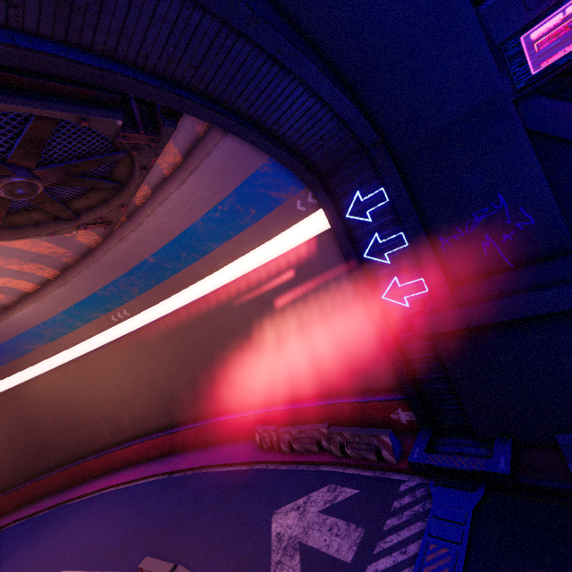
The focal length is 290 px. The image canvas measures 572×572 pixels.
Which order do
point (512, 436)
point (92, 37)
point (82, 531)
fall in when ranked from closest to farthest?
point (92, 37) < point (512, 436) < point (82, 531)

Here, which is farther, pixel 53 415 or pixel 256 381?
pixel 53 415

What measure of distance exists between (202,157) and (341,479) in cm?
1113

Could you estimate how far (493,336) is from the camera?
722 centimetres

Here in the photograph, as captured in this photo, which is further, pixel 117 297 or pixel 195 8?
pixel 117 297

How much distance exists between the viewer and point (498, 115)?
6348 millimetres

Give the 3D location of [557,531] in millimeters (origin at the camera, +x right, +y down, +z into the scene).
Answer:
(5309, 4802, 5598)

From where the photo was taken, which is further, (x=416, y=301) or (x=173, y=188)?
(x=173, y=188)

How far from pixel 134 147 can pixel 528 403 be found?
37.5 ft

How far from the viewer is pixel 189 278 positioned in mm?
14328

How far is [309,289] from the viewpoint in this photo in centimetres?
1152

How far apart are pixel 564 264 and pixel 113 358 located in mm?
21328

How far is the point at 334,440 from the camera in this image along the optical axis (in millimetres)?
10367

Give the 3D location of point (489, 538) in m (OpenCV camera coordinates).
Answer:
(4.25, 5.27, 5.97)

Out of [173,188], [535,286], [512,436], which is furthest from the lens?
[173,188]

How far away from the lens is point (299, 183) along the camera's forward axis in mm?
9641

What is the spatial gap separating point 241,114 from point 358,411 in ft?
34.9

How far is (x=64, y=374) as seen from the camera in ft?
62.5

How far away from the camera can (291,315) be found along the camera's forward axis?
12.4 metres

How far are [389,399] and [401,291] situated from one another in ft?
13.3

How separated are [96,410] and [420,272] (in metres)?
21.4

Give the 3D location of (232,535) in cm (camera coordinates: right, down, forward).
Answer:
(-168, 791, 905)

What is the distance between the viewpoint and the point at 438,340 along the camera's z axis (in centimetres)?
810
